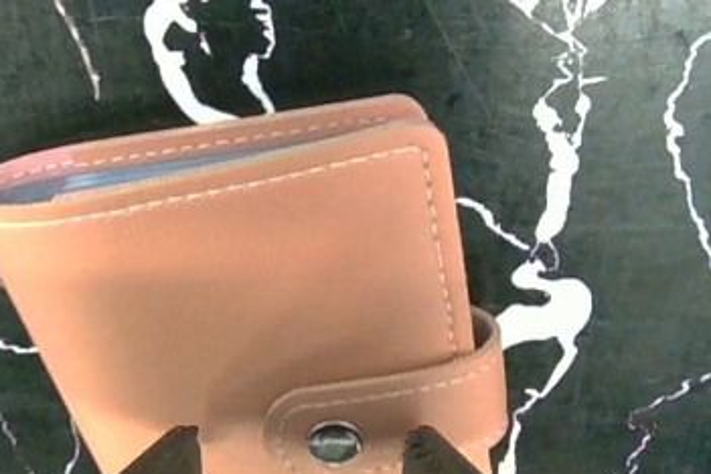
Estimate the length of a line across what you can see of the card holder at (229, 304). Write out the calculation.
True size ≈ 7.3 cm
Opposite edges: (71, 417), (470, 303)
Size in the image = √((470 − 71)² + (417 − 303)²) = 415 px
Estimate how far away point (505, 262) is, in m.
0.155
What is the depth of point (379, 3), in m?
0.128
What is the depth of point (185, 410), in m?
0.151
